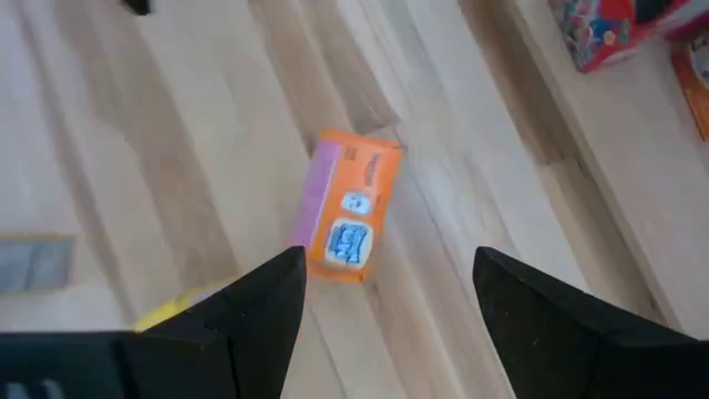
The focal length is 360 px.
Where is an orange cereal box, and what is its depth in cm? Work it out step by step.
Position in the image: (348, 187)
Endpoints: (326, 276), (361, 136)
Span in pixels = sqrt((361 - 326)^2 + (276 - 136)^2) = 144 px
True span: about 6.9 cm
Depth = focal length * true span / span in pixels = 360 * 6.9 / 144 = 17.2 cm
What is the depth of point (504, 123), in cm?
30.5
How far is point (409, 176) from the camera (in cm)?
29.8
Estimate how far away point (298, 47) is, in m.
0.307
